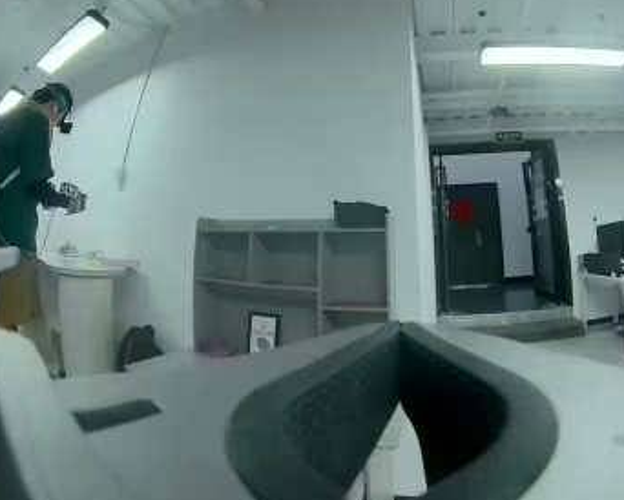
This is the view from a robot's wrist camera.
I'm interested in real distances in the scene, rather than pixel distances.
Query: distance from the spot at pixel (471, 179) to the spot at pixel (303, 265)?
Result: about 12.8ft
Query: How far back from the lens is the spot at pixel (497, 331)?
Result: about 9.3ft
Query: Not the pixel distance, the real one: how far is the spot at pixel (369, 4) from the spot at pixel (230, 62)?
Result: about 2.9ft
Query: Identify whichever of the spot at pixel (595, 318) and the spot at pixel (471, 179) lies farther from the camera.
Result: the spot at pixel (471, 179)
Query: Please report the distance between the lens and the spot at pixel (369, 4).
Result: about 3.5ft
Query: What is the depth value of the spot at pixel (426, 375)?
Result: about 0.3ft
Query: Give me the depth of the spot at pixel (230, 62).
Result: about 4.7ft
